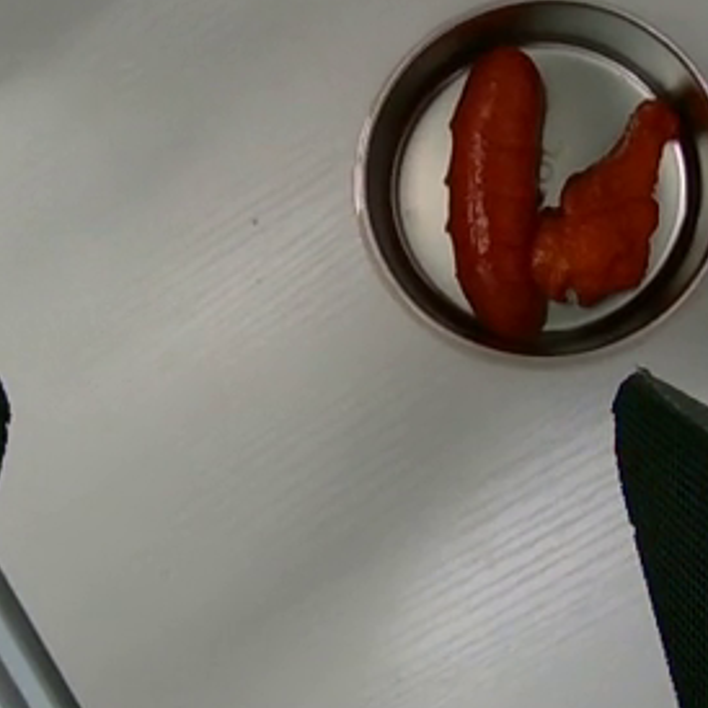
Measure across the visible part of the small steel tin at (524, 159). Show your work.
True size ≈ 11.0 cm
Opposite edges: (416, 51), (673, 309)
Size in pixels = sqrt((673 - 416)^2 + (309 - 51)^2) = 364 px
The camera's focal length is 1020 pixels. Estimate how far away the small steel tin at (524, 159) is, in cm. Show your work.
Depth = focal length * true size / size in pixels = 1020 * 11.0 / 364 = 30.8 cm
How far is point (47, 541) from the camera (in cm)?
38.4
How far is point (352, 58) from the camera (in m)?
0.364
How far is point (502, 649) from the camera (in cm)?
35.5
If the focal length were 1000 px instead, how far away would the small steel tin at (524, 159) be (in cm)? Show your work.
Depth = focal length * true size / size in pixels = 1000 * 11.0 / 364 = 30.2 cm
